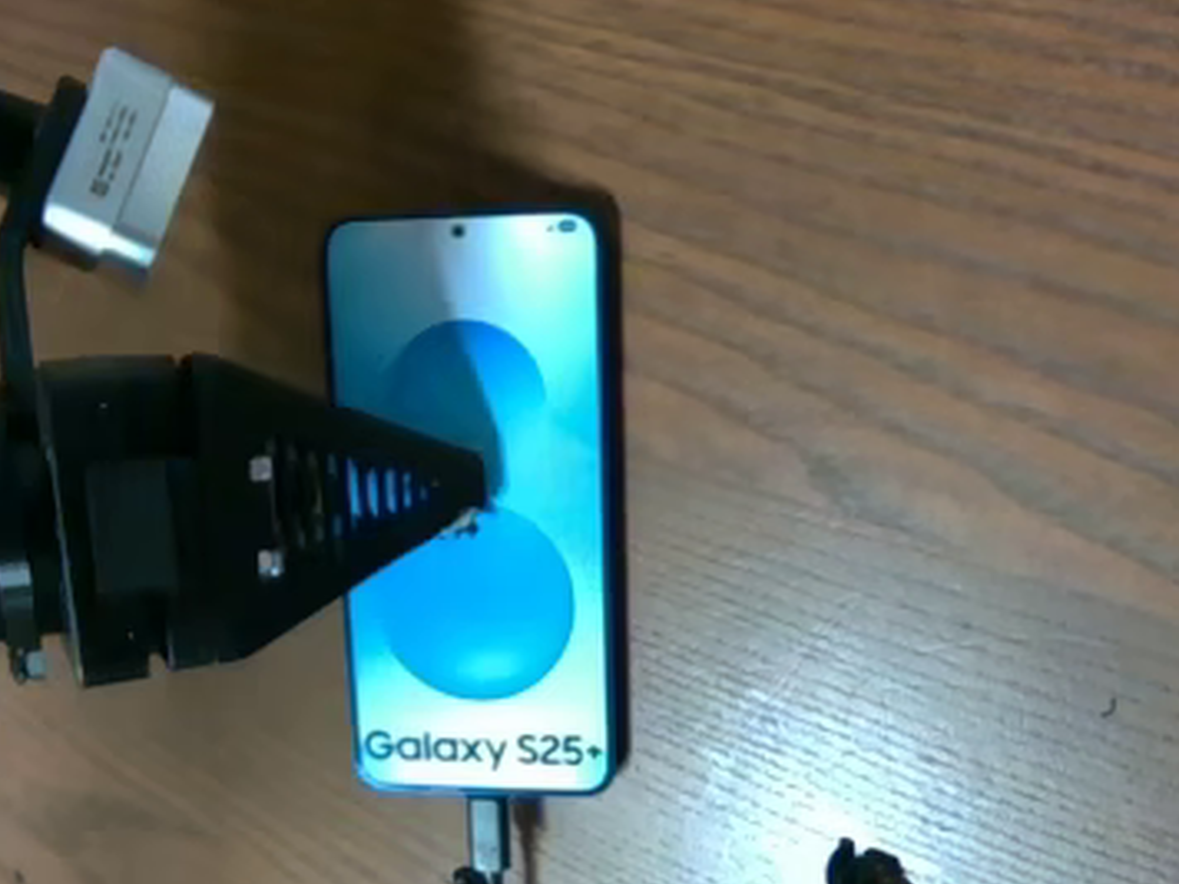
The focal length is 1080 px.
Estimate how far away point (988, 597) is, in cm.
24.9
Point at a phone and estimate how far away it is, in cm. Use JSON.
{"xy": [468, 296], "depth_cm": 27.5}
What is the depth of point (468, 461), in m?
0.27
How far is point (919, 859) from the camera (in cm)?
26.8
